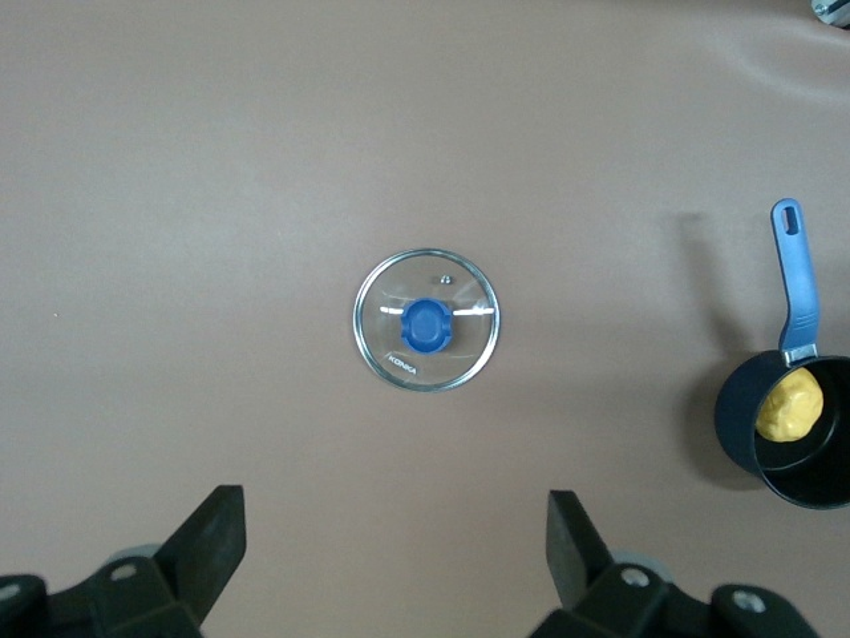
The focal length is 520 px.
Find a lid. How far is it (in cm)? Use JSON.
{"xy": [426, 309], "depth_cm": 55.9}
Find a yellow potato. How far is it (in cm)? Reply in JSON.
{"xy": [792, 408], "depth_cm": 57.1}
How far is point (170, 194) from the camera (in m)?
0.600
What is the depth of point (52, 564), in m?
0.640
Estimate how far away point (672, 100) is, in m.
0.599
